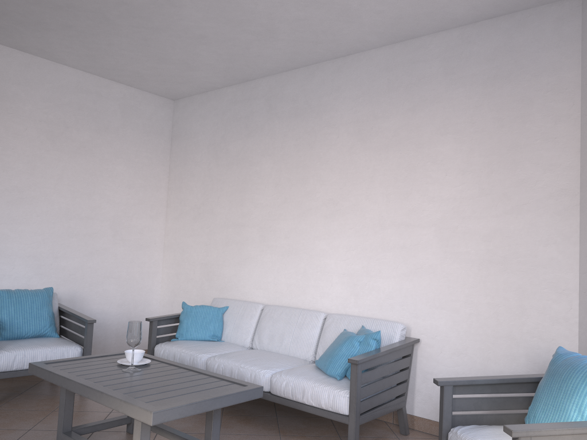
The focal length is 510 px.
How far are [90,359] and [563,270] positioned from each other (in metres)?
3.00

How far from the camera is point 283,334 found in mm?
4096

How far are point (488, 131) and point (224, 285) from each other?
9.28 ft

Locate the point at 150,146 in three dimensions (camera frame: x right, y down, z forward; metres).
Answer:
(-1.57, -0.81, 5.59)

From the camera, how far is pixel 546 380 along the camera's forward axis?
7.80 feet

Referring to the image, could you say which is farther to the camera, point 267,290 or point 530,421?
point 267,290

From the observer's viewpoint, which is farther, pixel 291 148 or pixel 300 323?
pixel 291 148

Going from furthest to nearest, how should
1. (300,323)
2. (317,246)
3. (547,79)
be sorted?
(317,246) > (300,323) > (547,79)

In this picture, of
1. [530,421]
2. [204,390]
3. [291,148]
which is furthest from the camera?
[291,148]

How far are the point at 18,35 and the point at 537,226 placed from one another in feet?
14.0

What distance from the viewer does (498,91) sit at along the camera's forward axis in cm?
345

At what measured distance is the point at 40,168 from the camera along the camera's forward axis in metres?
4.68

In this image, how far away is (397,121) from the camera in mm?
3929

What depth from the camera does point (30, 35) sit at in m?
4.21

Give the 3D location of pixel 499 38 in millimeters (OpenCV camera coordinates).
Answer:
(1405, -1245, 3476)

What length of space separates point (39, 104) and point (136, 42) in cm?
120

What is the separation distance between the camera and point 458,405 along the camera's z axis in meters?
2.60

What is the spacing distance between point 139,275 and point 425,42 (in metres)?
3.67

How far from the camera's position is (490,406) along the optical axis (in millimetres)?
2618

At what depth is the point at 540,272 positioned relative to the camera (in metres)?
3.18

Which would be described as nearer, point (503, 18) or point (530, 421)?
point (530, 421)

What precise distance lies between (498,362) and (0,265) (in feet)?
13.3

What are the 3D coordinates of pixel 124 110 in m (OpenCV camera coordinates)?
(-1.78, -1.16, 5.35)
